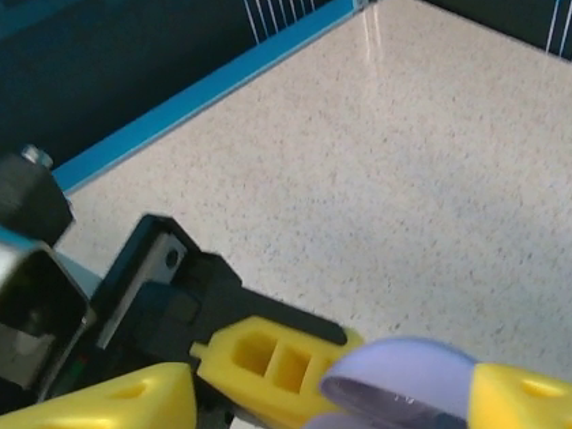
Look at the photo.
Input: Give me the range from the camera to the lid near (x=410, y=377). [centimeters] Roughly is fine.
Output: 11 cm.
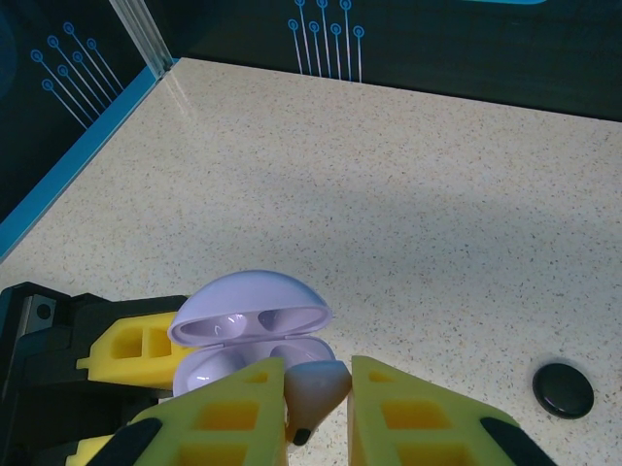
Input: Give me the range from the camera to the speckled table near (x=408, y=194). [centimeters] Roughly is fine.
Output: 50 cm.
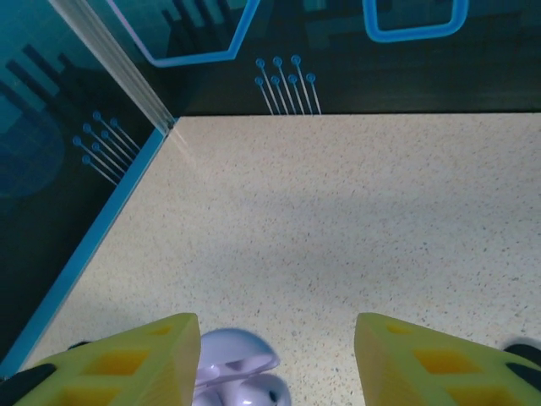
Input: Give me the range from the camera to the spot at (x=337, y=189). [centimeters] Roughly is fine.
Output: 56 cm.
